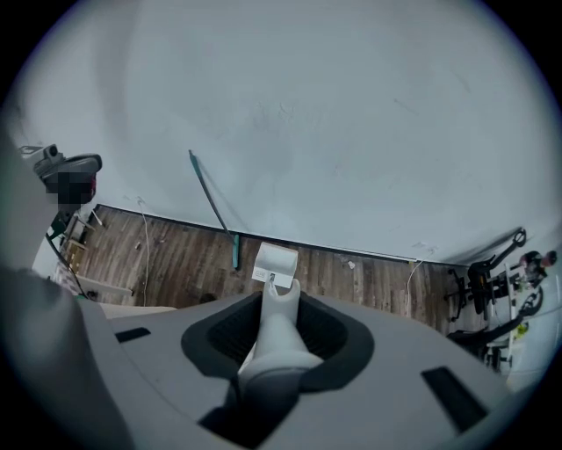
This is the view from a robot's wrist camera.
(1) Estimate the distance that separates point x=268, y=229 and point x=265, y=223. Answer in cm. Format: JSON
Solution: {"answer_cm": 8.3}
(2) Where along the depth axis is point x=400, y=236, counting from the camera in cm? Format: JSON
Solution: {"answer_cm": 68.1}
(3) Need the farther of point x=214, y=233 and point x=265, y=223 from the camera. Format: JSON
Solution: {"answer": "point x=214, y=233"}
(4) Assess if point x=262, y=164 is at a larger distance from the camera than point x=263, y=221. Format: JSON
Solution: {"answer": false}
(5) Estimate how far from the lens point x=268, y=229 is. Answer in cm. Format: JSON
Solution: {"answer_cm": 90.6}
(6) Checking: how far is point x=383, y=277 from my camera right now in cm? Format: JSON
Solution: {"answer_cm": 96.7}
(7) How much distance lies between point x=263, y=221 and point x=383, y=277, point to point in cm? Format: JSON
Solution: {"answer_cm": 113.4}
